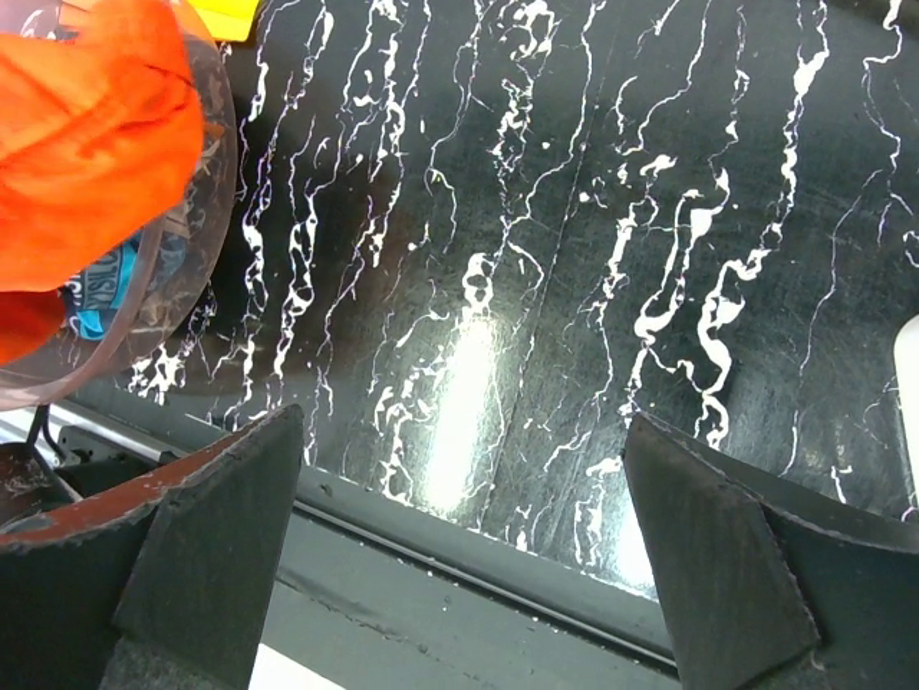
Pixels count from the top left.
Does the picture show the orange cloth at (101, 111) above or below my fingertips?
Above
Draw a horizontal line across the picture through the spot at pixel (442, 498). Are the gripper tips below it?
No
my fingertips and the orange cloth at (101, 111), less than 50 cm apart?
Yes
